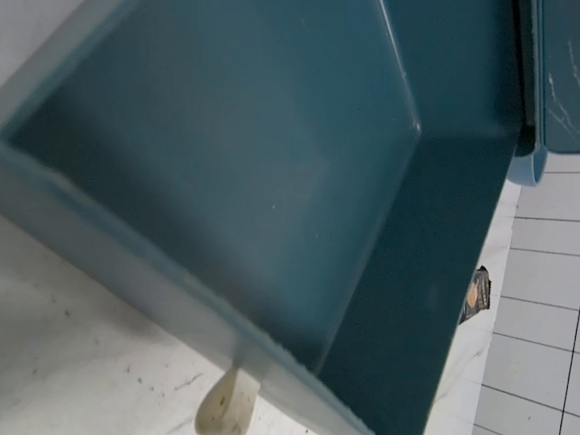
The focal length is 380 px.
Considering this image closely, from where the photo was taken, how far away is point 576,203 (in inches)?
25.63

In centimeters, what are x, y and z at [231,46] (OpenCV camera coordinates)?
(-2.0, -5.1, 12.4)

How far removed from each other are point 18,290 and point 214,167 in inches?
2.62

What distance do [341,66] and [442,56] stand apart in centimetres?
5.8

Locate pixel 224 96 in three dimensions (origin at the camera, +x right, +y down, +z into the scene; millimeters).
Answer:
(-22, -37, 124)

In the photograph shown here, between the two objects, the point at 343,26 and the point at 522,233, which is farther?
the point at 522,233

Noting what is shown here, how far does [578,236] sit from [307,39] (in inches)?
25.45

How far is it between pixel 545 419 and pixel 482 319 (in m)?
0.199

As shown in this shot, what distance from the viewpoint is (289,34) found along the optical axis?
0.145 m

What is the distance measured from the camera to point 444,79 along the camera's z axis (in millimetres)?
208

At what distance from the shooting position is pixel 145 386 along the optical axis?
12.3cm

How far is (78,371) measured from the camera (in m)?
0.103

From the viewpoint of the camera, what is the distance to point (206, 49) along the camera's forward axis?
11.7 centimetres

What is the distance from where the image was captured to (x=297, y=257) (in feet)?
0.536

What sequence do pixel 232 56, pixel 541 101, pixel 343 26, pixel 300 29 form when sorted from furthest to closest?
1. pixel 541 101
2. pixel 343 26
3. pixel 300 29
4. pixel 232 56

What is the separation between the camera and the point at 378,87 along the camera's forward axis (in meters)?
0.202

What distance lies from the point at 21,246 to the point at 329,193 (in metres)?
0.125

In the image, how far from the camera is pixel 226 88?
12.4 cm

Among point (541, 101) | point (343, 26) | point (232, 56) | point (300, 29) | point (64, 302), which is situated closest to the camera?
point (64, 302)

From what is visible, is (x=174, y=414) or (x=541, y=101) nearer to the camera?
(x=174, y=414)

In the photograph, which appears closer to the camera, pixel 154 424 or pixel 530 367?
pixel 154 424

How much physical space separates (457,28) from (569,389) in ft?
1.962

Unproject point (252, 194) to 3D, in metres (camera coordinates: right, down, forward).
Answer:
(-0.014, -0.007, 0.139)
